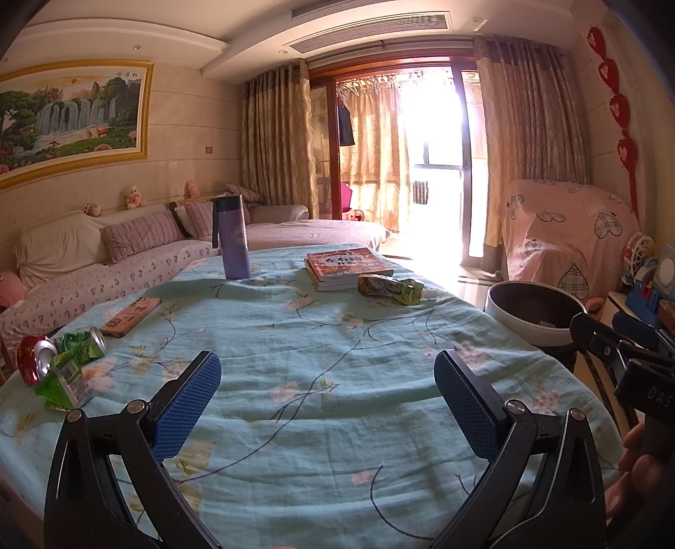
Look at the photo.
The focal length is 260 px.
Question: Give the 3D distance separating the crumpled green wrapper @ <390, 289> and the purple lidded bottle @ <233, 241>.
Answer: 0.33m

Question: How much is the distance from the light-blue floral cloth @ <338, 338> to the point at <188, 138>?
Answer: 2.79m

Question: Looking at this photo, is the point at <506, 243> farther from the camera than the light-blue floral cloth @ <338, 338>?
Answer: yep

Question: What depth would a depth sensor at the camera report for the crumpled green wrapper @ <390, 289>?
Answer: 0.45m

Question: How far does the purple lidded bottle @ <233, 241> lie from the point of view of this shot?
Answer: 0.53m

